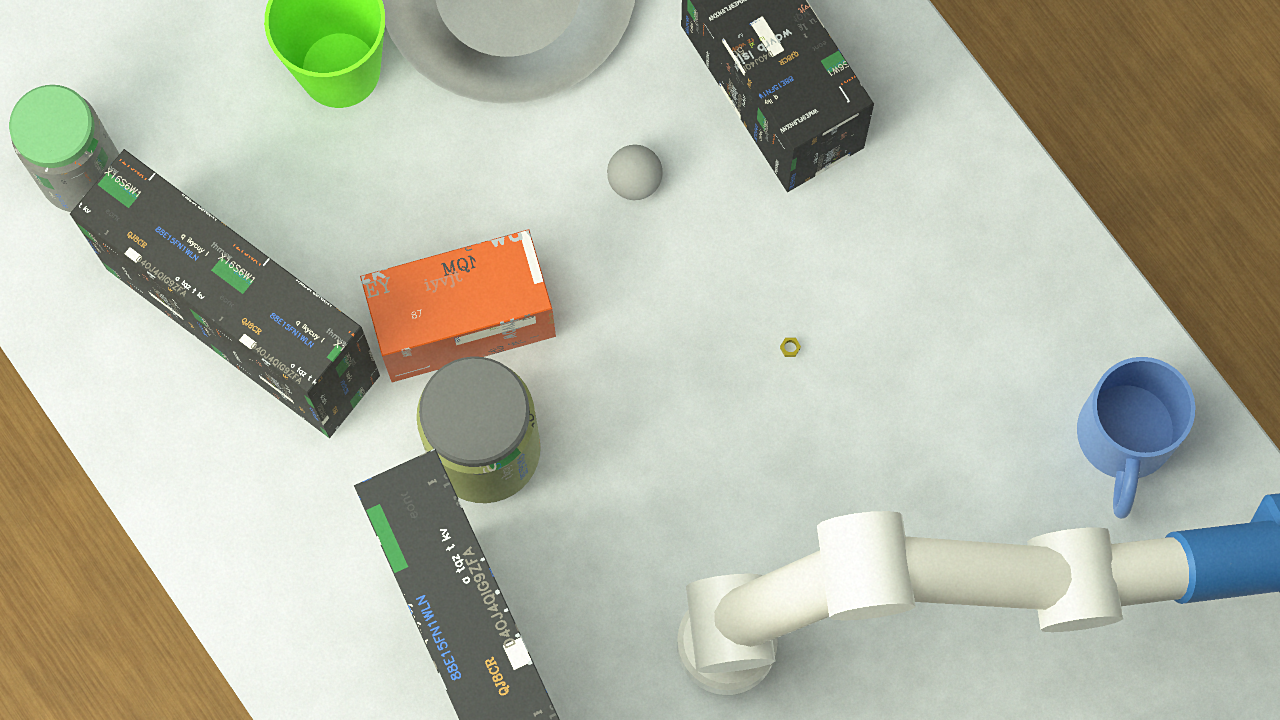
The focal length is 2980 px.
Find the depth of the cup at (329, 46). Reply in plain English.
Maybe 217 centimetres.
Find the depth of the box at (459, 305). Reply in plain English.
Maybe 205 centimetres.
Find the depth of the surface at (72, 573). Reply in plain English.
Maybe 293 centimetres.
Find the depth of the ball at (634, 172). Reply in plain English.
Maybe 211 centimetres.
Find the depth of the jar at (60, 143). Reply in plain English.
Maybe 203 centimetres.
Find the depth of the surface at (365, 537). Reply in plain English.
Maybe 209 centimetres.
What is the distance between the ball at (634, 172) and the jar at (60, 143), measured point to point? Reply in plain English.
About 40 centimetres, straight-line.
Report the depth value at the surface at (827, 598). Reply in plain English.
The surface at (827, 598) sits about 180 centimetres away.
